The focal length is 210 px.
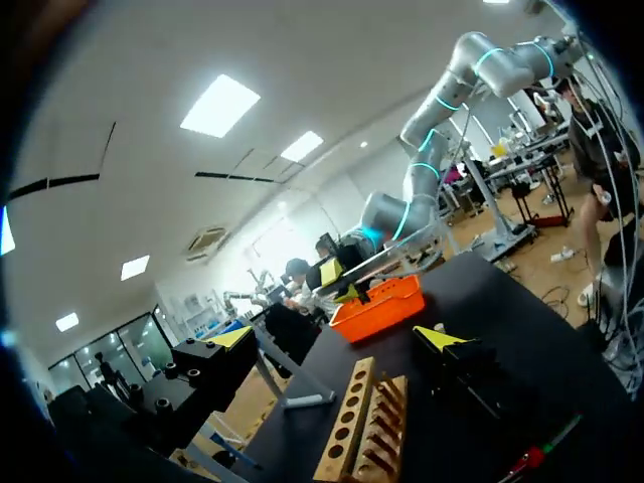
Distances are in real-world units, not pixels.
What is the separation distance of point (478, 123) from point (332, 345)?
6279 millimetres

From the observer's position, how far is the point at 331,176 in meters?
5.149

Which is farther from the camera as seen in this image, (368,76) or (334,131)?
(334,131)

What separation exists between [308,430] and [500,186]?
18.475 ft

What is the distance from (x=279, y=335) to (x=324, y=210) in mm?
4380

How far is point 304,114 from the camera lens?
2.319 m

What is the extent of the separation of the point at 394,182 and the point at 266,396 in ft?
16.739

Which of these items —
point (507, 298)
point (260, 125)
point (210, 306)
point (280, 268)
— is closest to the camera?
point (507, 298)

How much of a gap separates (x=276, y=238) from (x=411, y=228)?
560.6 cm

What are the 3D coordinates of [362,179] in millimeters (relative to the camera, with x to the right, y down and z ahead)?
(755, -1831, 5146)

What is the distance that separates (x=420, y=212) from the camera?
482 mm

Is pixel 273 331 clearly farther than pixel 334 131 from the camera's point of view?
No

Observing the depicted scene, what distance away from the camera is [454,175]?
4.283m

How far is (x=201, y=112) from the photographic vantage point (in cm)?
126.9

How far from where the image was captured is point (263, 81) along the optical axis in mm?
1422

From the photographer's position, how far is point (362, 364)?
13.39 inches

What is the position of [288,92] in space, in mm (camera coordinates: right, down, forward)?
(-471, -1697, 1761)

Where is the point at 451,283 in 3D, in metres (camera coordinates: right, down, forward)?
(0.361, 0.095, 0.577)

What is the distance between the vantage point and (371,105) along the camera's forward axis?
285.9cm

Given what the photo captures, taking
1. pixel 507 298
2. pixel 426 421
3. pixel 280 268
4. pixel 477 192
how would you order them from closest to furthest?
pixel 426 421
pixel 507 298
pixel 477 192
pixel 280 268

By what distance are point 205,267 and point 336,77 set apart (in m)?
5.114

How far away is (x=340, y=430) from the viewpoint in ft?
0.686

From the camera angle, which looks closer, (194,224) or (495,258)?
(495,258)
